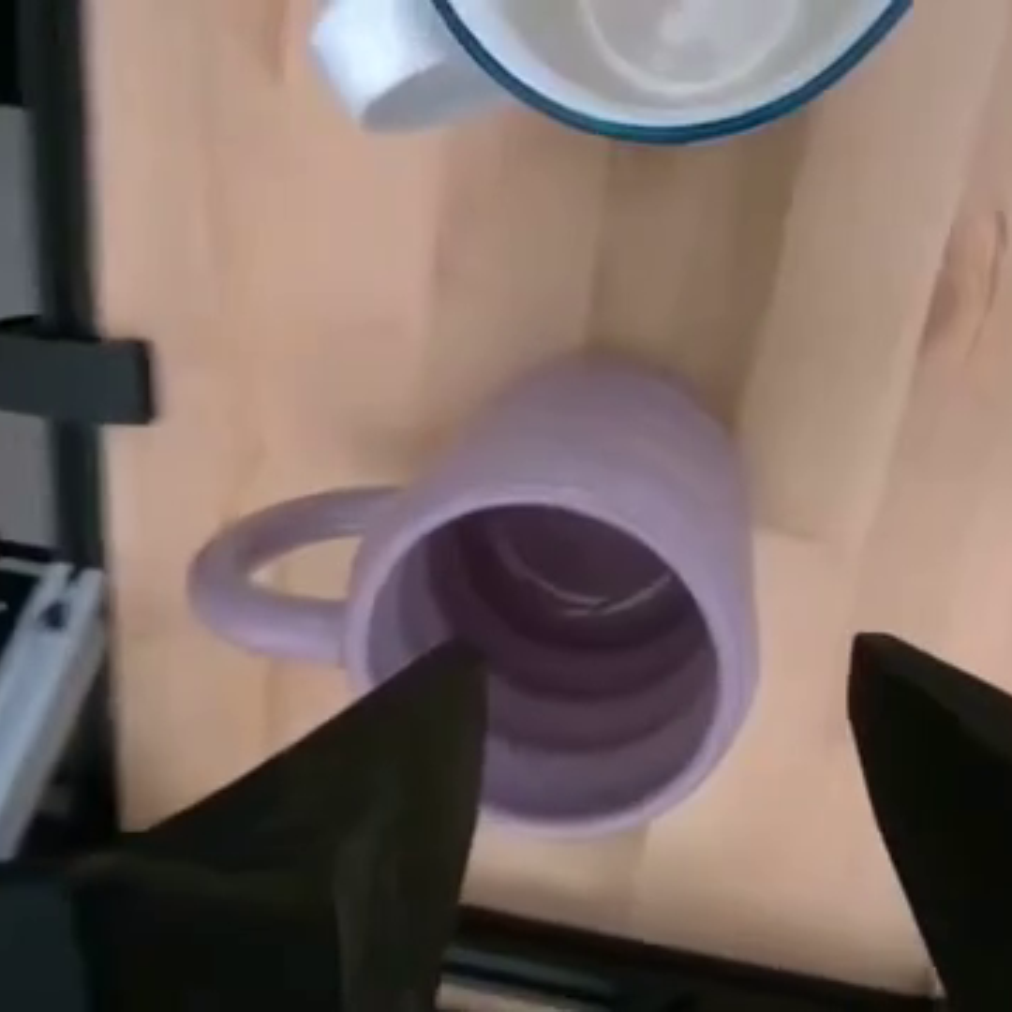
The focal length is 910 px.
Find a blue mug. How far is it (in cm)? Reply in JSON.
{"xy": [659, 71], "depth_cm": 13.4}
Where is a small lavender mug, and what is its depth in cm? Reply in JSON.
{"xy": [558, 549], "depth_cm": 26.8}
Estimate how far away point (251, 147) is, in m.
0.252
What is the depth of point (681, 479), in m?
0.186
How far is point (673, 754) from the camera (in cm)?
18.5
